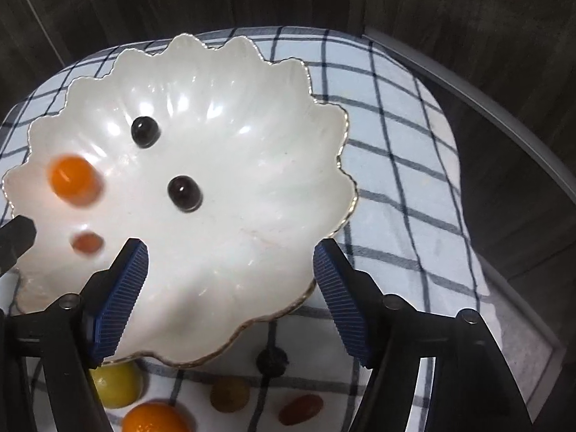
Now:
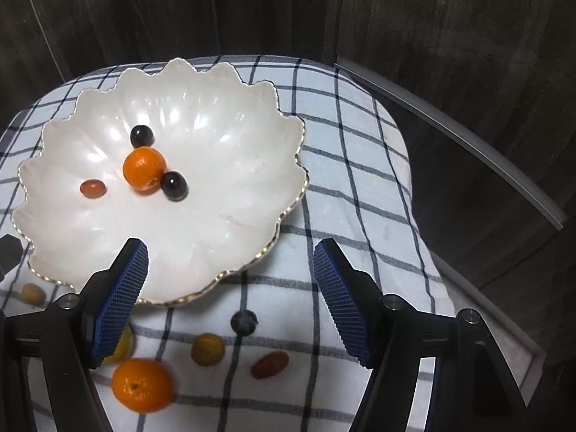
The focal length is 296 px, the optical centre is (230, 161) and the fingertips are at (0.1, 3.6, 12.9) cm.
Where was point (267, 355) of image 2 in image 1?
[298, 398]
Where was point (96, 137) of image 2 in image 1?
[93, 132]
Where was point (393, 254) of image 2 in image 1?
[445, 274]
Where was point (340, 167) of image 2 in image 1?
[384, 164]
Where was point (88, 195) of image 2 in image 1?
[86, 204]
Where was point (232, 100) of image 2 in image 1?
[252, 82]
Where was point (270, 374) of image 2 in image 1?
[301, 419]
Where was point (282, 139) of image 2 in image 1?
[318, 134]
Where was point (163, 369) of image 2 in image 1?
[178, 414]
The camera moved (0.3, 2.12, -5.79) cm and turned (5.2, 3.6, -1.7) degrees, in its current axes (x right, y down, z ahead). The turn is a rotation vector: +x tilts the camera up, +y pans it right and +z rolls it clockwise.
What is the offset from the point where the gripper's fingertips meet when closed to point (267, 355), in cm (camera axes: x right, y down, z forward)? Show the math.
Match in image 1: (298, 398)
Lens distortion: too large to triangulate
Depth ~ 18.5 cm
Right of the camera ~ 2.7 cm
Down from the camera ~ 14.5 cm
From the fingertips = (right, down, depth) - fingertips = (2.7, 14.5, 18.5) - (0.1, 3.6, 12.9) = (2.6, 10.9, 5.6) cm
Is that point where the fingertips would close? no
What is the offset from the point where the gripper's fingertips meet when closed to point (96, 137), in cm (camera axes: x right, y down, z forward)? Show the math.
Match in image 1: (93, 132)
Lens distortion: small
Without the rotation = (93, 132) rotated by (-5.2, -3.6, 1.7) degrees = (71, 154)
Shift in x = 71 - 96 = -25 px
Pixels from centre = 71 - 230 = -159 px
Depth = (focal length * move right - pixels from centre * move ahead) / shift = (296 * 0.3 - (-159) * (-5.79)) / (-25) = (88.8 - 920.61) / (-25) = -831.81 / (-25) = 33.3 cm
Right of the camera ~ -16.3 cm
Down from the camera ~ -3.0 cm
From the fingertips = (right, down, depth) - fingertips = (-16.3, -3.0, 33.3) - (0.1, 3.6, 12.9) = (-16.4, -6.6, 20.4) cm
Is that point where the fingertips would close? no
